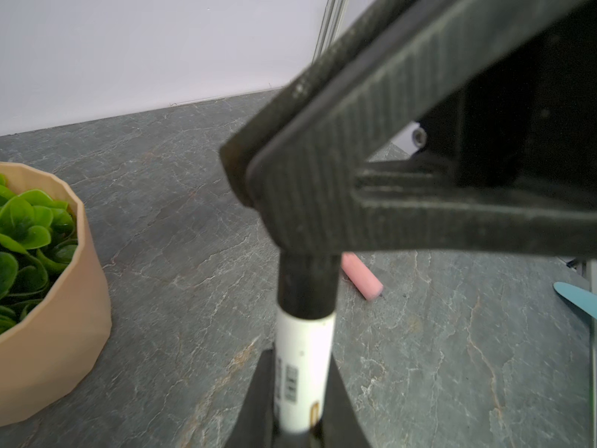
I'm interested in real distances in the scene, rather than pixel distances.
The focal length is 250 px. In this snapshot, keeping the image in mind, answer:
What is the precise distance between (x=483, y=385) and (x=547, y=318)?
180 mm

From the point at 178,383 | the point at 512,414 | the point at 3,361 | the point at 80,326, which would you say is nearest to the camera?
the point at 3,361

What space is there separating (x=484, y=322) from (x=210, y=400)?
34.0cm

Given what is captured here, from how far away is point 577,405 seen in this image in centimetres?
30.0

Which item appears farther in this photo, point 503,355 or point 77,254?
point 503,355

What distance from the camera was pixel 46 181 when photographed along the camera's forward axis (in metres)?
0.161

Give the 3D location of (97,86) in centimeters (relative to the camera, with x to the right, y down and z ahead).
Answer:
(-31.1, -19.9, 37.6)

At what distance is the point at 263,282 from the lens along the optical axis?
0.289m

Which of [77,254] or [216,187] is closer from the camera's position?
[77,254]

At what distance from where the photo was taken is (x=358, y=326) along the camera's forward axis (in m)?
0.288

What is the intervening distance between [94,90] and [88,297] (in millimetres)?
374

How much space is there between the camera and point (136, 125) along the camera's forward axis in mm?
399

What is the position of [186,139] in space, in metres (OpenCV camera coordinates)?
(-0.187, -0.130, 0.409)

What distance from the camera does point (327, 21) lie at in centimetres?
63.9

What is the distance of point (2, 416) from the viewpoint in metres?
0.142

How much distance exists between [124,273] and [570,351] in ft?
1.820

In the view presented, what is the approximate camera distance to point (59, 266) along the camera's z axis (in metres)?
0.151
